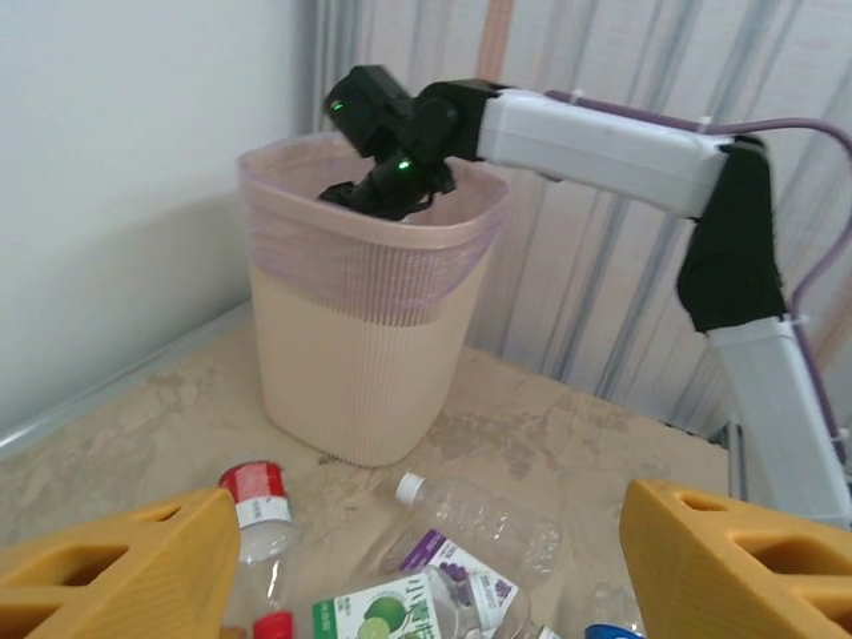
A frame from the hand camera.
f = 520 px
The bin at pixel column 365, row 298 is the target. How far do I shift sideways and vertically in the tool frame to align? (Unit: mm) To line the gripper up with the bin at pixel column 365, row 298 in its own frame, it should move 51 mm to the left and 112 mm down.
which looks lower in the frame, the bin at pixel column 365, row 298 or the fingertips In the frame, the fingertips appear lower than the bin at pixel column 365, row 298.
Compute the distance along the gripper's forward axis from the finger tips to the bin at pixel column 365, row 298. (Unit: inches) Roughly 13.4 in ahead of the tips.
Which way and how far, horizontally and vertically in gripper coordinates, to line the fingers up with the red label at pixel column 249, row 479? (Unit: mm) It's 159 mm to the left and 268 mm down.
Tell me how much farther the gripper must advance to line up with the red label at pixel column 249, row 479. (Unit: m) 0.287 m.
